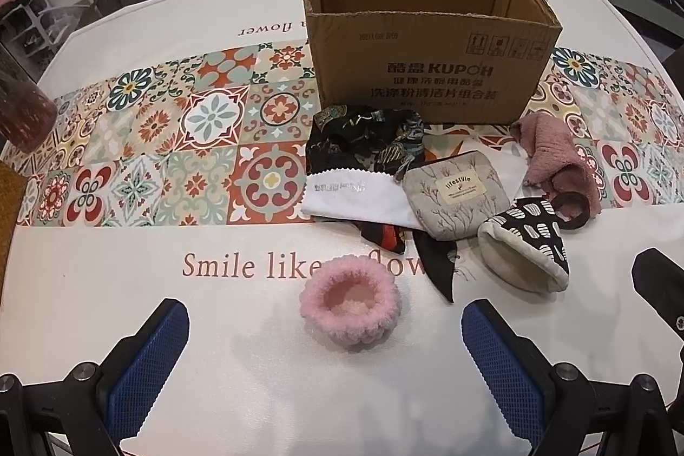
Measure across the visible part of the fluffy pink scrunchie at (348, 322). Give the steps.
Actual size ~ 6.9 cm
Edges: (325, 333), (383, 266)
Apparent size = sqrt((383 - 325)**2 + (333 - 266)**2) = 89 px
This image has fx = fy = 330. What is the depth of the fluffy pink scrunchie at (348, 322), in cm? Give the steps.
Distance from the camera = focal length * actual size / apparent size = 330 * 6.9 / 89 = 25.6 cm
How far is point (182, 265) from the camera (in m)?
0.326
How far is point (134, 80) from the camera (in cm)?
47.4
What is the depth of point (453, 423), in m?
0.235
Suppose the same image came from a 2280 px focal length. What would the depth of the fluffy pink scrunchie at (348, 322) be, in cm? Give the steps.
Distance from the camera = focal length * actual size / apparent size = 2280 * 6.9 / 89 = 176.8 cm
